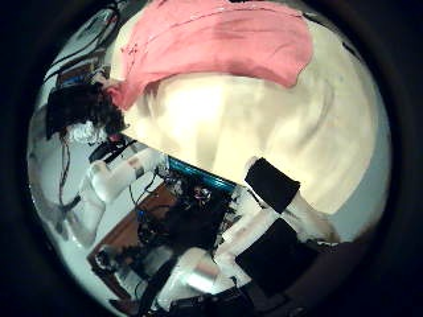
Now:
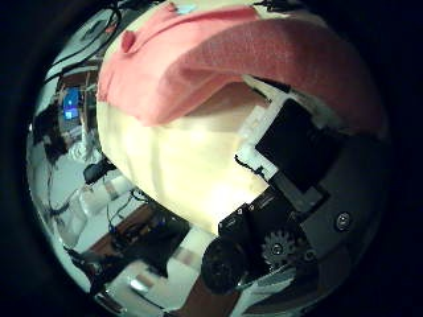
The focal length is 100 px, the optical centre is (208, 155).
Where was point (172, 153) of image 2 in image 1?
[251, 98]
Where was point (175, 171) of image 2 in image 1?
[249, 118]
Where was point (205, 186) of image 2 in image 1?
[283, 132]
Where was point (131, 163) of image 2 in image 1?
[171, 125]
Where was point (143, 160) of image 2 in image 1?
[197, 115]
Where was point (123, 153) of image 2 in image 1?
[158, 117]
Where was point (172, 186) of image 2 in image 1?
[238, 140]
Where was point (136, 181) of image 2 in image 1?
[174, 149]
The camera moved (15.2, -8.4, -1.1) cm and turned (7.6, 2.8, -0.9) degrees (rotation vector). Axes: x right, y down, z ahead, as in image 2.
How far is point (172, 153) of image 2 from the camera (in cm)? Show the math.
In image 1: (251, 98)
Lens distortion: too large to triangulate
Depth by eye ≈ 20.1 cm
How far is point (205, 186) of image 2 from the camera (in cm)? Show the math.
In image 1: (283, 132)
Lens distortion: too large to triangulate
Depth by eye ≈ 19.6 cm
